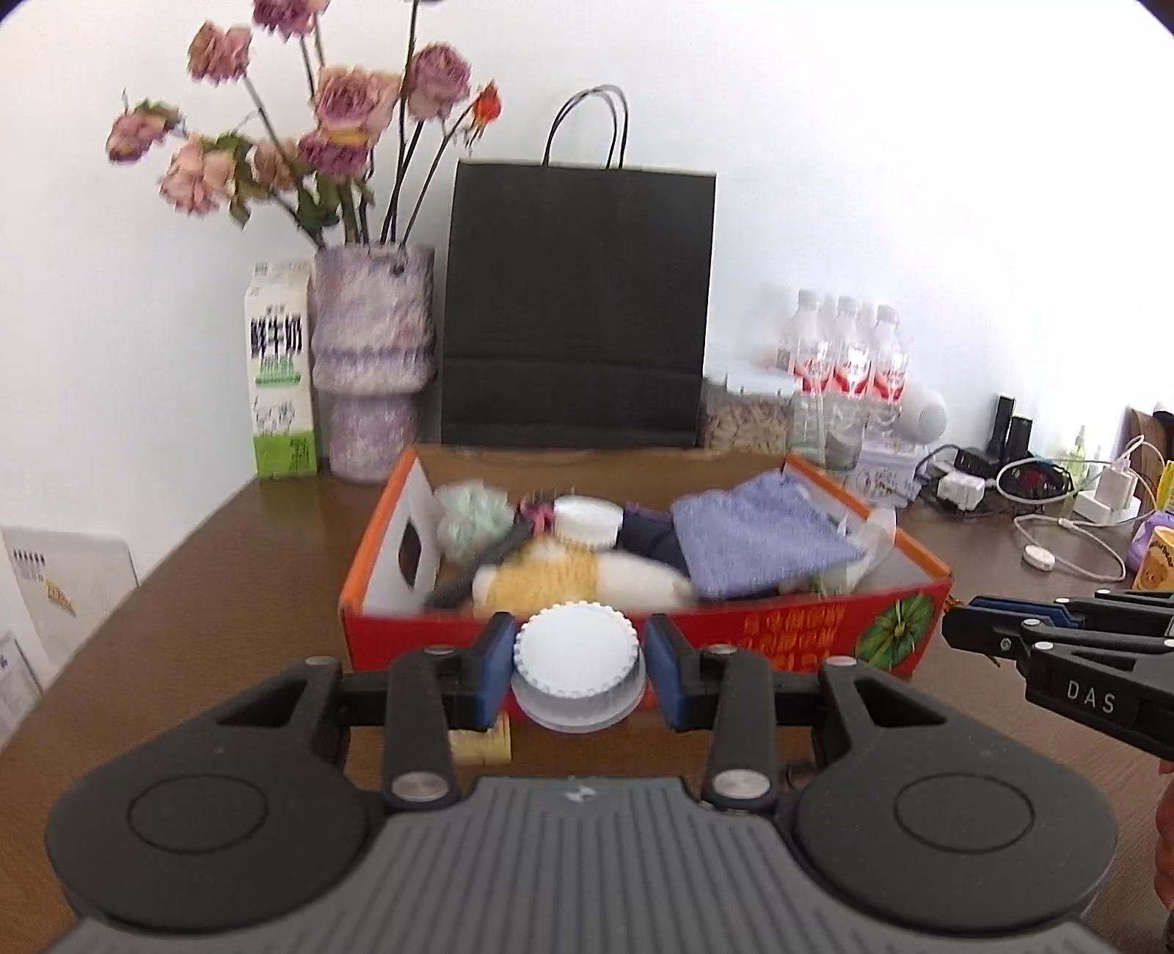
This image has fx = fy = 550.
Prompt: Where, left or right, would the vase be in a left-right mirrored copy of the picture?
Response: right

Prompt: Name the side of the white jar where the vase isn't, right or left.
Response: right

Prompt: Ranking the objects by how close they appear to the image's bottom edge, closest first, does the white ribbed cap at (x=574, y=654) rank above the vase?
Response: yes

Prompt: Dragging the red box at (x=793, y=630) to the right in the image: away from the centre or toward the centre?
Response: away from the centre

